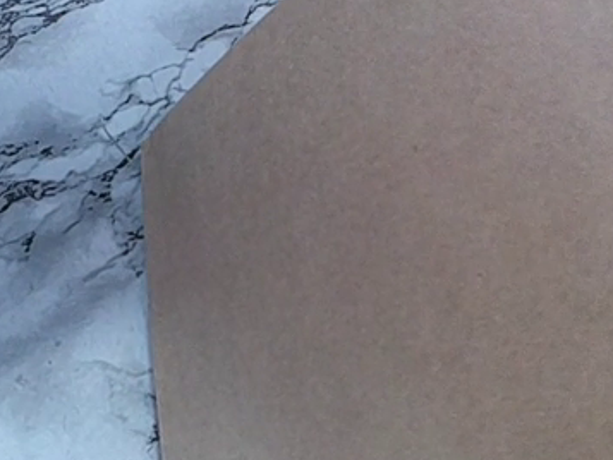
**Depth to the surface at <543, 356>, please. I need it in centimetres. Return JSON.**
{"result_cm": 7.4}

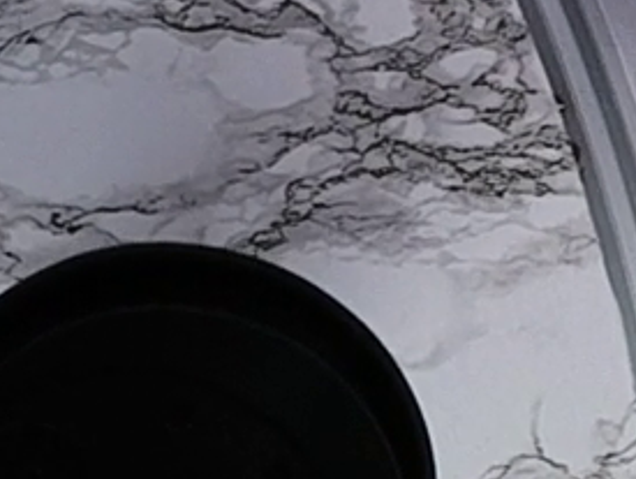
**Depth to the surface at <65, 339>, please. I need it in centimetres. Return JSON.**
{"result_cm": 11.0}

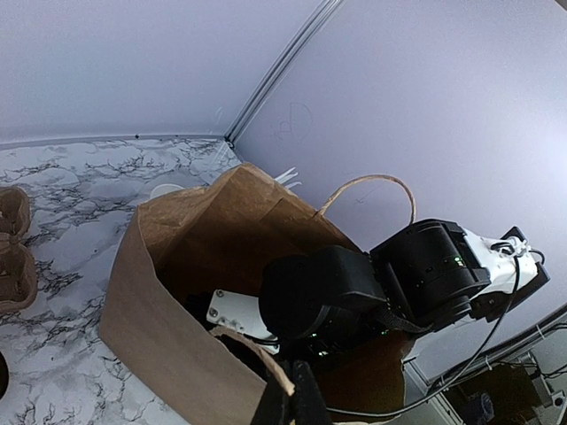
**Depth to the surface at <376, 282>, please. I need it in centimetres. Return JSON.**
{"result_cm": 19.6}

